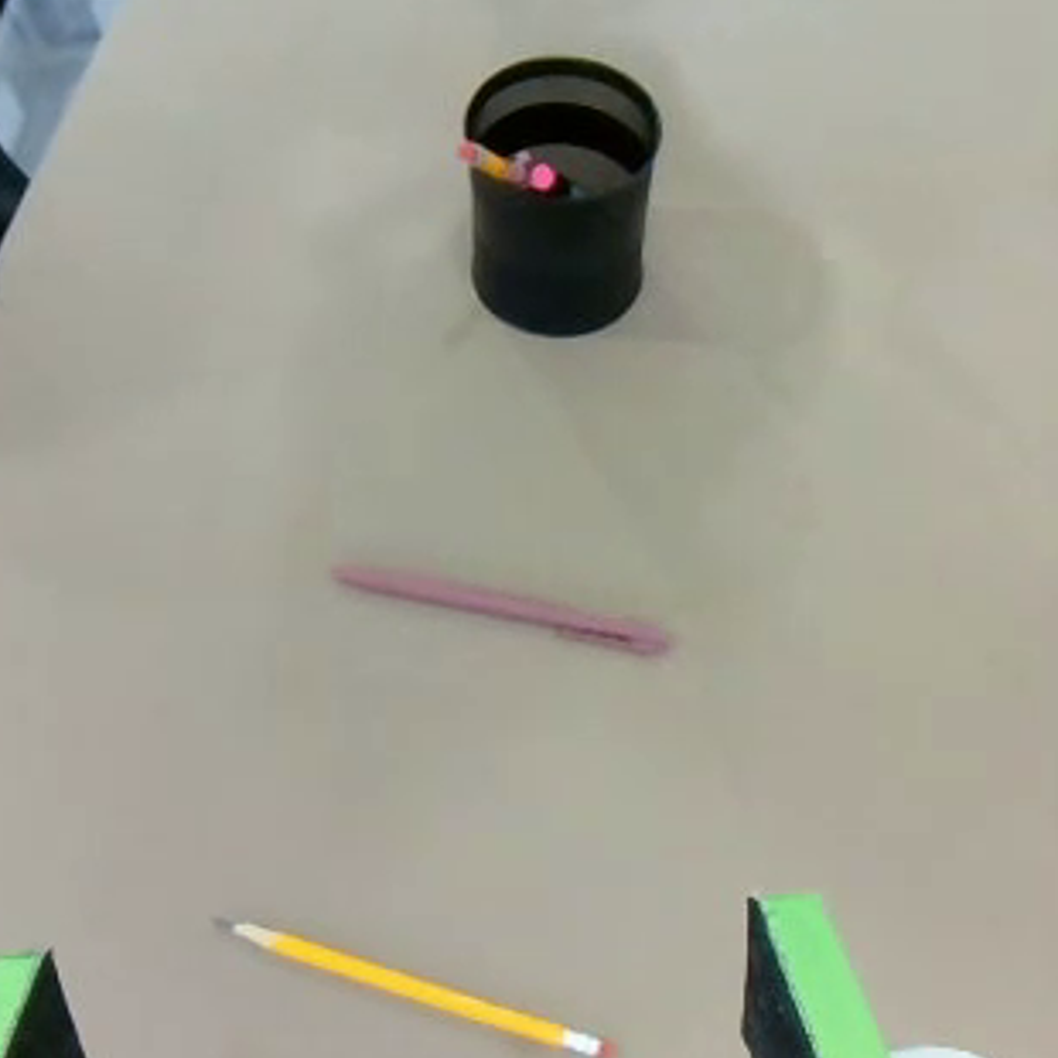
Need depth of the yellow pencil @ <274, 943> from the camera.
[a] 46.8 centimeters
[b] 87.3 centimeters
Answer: [a]
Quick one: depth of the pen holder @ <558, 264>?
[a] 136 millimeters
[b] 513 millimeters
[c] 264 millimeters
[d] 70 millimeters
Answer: [b]
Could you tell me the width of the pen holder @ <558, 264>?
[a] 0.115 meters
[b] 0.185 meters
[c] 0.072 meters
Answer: [c]
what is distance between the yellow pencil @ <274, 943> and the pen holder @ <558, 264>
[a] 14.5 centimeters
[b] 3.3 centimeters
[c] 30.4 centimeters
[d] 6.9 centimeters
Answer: [c]
